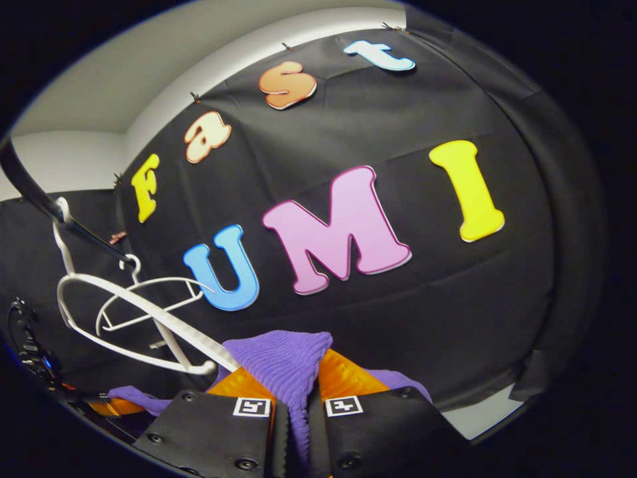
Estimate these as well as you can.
<question>Point <166, 104>: more than 40 cm from the lens or not? Write 1 for yes and 0 for no.</question>
<answer>1</answer>
<question>Measure how far point <356, 260> and point <205, 165> are from each other. Tell me briefly.</question>
<answer>roughly 62.4 cm</answer>
<question>From this vantage point, how far off is point <356, 260>? Tell me briefly.</question>
<answer>Looks like 53.2 cm.</answer>
<question>Looking at this photo, what's the depth of point <205, 165>? Tell me briefly.</question>
<answer>Estimated at 64.2 cm.</answer>
<question>Point <161, 380> — depth? Answer in a sentence.</question>
<answer>It's about 60.8 cm away.</answer>
<question>From point <395, 273>, how far is point <166, 104>? Answer in a sentence.</question>
<answer>They're about 182.5 cm apart.</answer>
<question>Which of these is closer to the viewer: point <257, 284> or point <395, 273>? Tell me briefly.</question>
<answer>Point <395, 273>, I think.</answer>
<question>Not the pixel distance, the real one: how far is point <161, 380> from point <338, 117>? Answer in a sentence.</question>
<answer>I get 145.9 cm.</answer>
